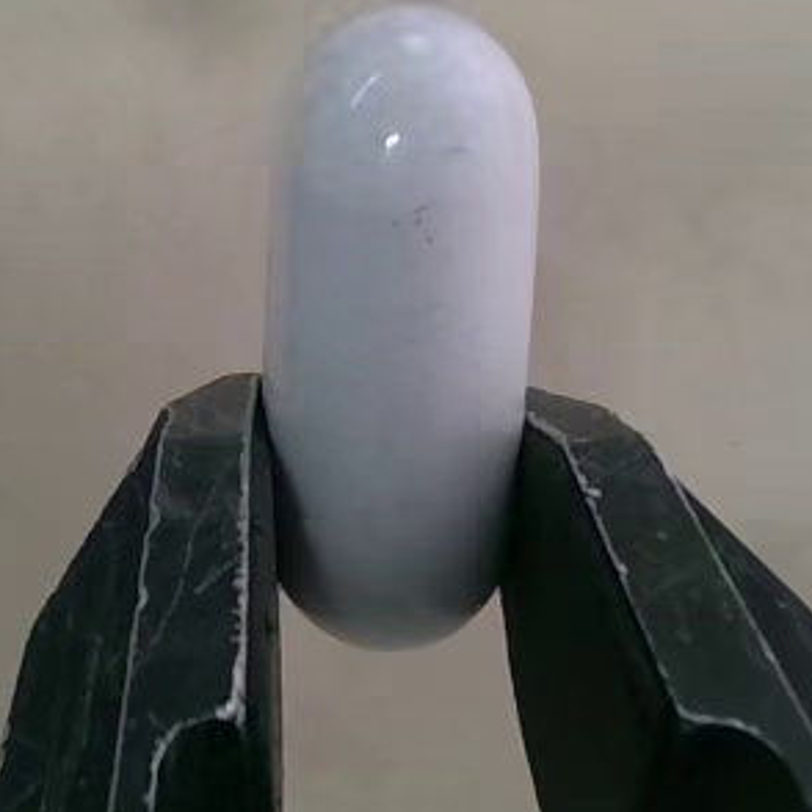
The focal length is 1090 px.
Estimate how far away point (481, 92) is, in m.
0.08
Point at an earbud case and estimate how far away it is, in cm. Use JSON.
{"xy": [401, 285], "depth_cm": 7.7}
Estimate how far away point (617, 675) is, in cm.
6.4
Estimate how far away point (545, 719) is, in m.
0.07
